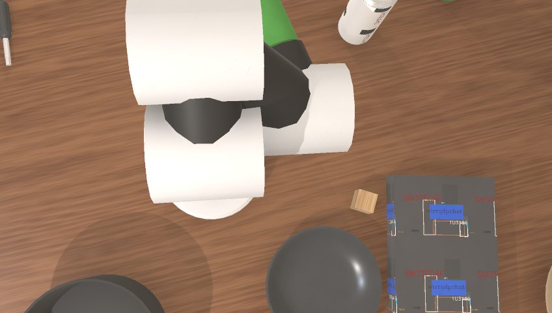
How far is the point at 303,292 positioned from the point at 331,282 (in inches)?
1.61

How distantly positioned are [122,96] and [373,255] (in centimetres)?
41.0

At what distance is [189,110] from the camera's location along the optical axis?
0.477m

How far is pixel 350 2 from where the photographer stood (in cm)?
68.4

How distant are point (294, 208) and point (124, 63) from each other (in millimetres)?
315

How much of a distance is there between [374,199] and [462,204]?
0.405 feet

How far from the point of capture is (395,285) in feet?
2.269

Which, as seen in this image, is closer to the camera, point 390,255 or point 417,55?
point 390,255

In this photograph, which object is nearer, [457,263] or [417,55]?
[457,263]

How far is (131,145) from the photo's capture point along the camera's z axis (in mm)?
717

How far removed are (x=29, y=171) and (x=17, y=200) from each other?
4.1 centimetres

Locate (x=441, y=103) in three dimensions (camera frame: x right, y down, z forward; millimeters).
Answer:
(245, -78, 765)

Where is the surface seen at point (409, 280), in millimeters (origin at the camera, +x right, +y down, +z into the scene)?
(180, 166, 694)

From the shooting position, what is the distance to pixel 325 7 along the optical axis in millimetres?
771

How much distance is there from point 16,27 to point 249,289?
1.602ft

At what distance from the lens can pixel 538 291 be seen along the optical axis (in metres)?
0.738

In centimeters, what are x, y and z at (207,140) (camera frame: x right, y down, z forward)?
(-6.5, -1.5, 49.6)

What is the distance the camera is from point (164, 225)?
2.314 ft

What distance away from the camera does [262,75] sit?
0.453 meters

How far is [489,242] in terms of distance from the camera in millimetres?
711
